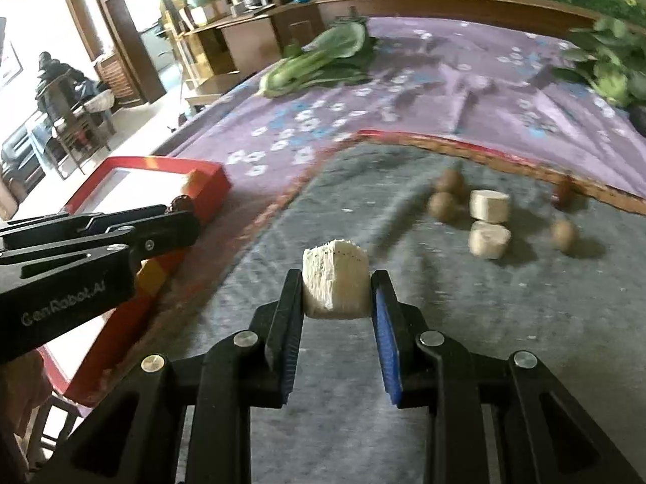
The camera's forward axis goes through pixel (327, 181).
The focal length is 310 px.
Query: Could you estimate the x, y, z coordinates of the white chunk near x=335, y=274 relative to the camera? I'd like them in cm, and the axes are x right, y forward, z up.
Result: 0.1, 10.9, -2.6
